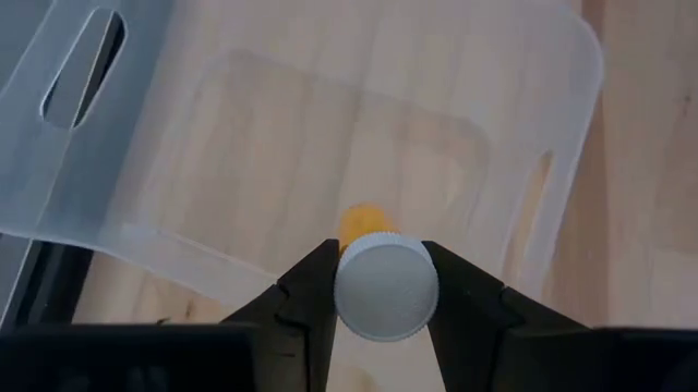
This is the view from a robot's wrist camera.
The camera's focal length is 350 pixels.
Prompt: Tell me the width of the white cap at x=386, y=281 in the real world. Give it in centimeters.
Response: About 2.5 cm across.

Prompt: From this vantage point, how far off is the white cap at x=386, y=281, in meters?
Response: That's 0.085 m.

